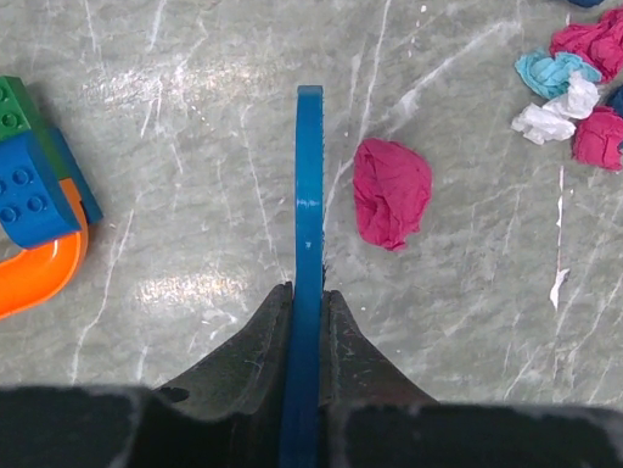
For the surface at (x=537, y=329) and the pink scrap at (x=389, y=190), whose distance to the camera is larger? The surface at (x=537, y=329)
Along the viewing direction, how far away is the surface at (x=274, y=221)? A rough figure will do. About 37 cm
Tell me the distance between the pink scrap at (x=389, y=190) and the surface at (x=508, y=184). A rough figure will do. About 10 cm
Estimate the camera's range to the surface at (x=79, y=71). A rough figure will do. About 34 cm
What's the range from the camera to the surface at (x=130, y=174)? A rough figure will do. About 35 cm
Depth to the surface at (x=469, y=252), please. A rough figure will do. About 38 cm
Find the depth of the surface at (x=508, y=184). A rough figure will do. About 37 cm
